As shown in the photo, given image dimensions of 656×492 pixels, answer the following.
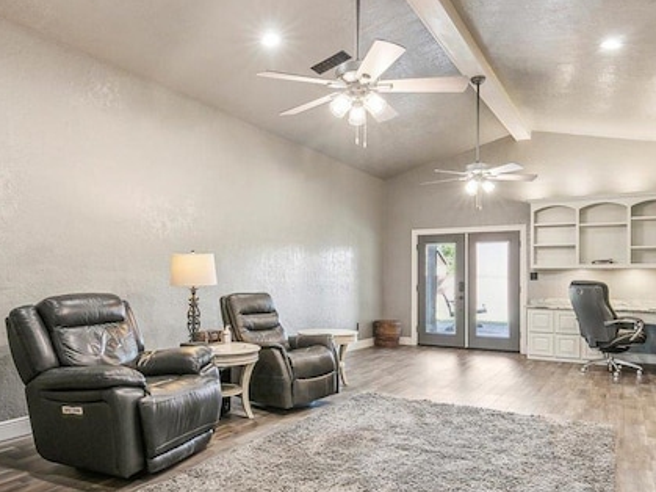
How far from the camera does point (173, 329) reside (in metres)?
4.97

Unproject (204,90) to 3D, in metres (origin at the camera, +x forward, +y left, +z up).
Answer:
(5.24, 1.27, 1.58)

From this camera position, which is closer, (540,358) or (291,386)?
(291,386)

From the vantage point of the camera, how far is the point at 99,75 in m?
4.38

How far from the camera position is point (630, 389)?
214 inches

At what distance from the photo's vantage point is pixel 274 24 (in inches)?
166

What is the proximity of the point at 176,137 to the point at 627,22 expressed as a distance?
392cm

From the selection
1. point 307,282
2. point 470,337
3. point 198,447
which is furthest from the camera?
point 470,337

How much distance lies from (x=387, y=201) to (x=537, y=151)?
8.60 feet

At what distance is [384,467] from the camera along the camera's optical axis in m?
3.04

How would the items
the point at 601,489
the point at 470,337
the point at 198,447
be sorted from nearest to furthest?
the point at 601,489 → the point at 198,447 → the point at 470,337

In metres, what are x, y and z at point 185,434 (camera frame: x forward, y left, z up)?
(3.10, 0.90, -1.20)

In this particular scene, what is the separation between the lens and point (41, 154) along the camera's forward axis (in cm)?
389

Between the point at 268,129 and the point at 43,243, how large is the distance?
11.0 feet

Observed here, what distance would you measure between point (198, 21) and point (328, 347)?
2999 millimetres

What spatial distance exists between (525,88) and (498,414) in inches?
142

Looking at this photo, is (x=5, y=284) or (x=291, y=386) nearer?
(x=5, y=284)

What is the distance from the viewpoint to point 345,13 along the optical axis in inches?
165

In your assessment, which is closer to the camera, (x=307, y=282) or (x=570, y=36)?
(x=570, y=36)

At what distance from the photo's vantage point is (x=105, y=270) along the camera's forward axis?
4.34 metres

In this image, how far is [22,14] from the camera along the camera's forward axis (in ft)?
12.0

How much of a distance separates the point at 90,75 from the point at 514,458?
4384 mm

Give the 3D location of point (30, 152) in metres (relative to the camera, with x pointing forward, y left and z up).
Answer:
(3.82, 2.27, 0.70)
